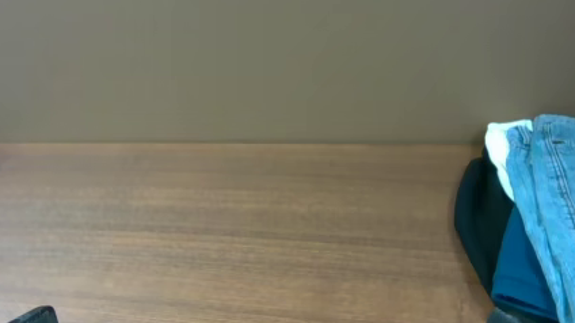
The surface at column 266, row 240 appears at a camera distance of 435 mm.
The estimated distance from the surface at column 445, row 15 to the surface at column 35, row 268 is 525 mm.
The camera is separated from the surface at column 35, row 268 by 421 mm.
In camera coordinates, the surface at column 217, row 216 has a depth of 482 mm.
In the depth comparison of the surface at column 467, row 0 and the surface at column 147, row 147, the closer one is the surface at column 467, row 0.
